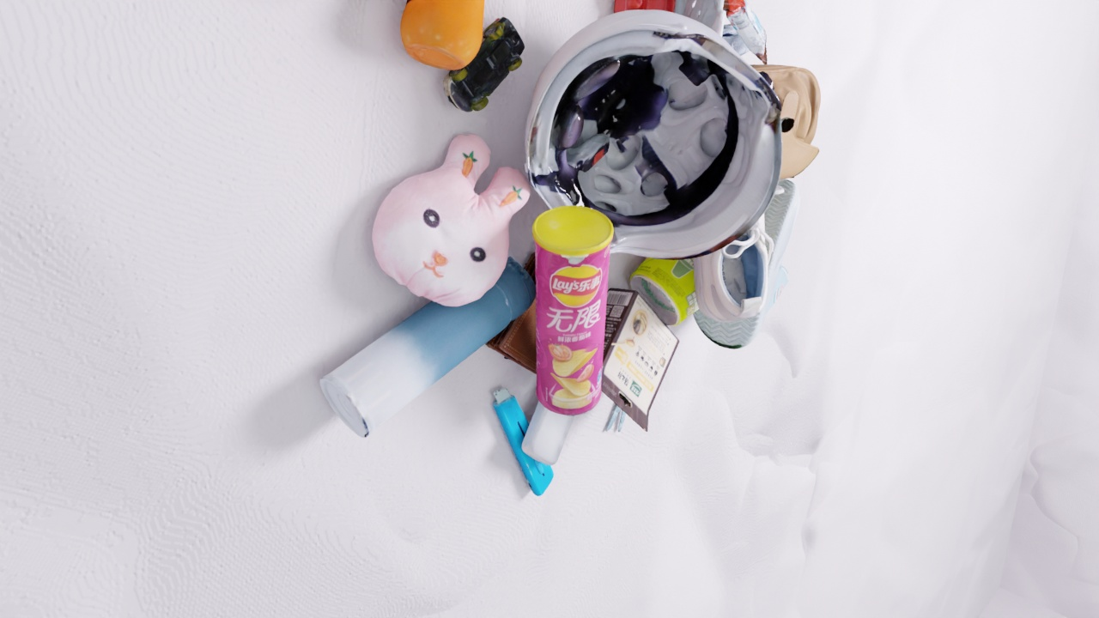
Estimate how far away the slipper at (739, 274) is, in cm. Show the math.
Opposite edges: (796, 183), (702, 333)
Physical span across the line of sight ≈ 23.2 cm
Apparent span = sqrt((796 - 702)^2 + (333 - 183)^2) = 177 px
Focal length ≈ 790 px
Distance from the camera = focal length * physical span / apparent span = 790 * 23.2 / 177 = 103.5 cm
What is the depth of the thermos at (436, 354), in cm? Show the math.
Opposite edges: (335, 413), (523, 266)
Physical span across the line of sight ≈ 21.8 cm
Apparent span = sqrt((523 - 335)^2 + (413 - 266)^2) = 239 px
Distance from the camera = focal length * physical span / apparent span = 790 * 21.8 / 239 = 72.1 cm
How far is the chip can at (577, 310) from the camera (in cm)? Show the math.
Opposite edges: (572, 206), (572, 416)
Physical span across the line of sight ≈ 20.2 cm
Apparent span = 416 - 206 = 210 px
Distance from the camera = focal length * physical span / apparent span = 790 * 20.2 / 210 = 76.0 cm
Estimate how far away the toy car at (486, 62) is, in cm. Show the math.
Opposite edges: (517, 30), (453, 105)
Physical span across the line of sight ≈ 8.7 cm
Apparent span = sqrt((517 - 453)^2 + (105 - 30)^2) = 99 px
Distance from the camera = focal length * physical span / apparent span = 790 * 8.7 / 99 = 69.4 cm
